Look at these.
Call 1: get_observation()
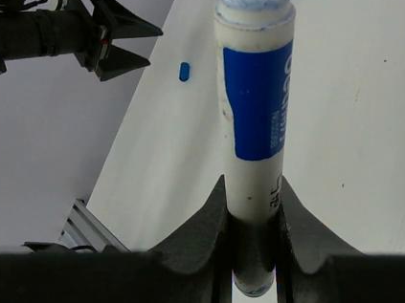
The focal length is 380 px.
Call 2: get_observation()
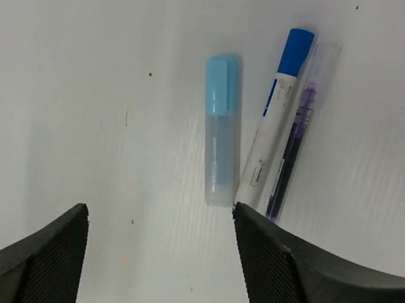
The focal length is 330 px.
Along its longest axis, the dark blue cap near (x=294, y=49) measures 0.03 m.
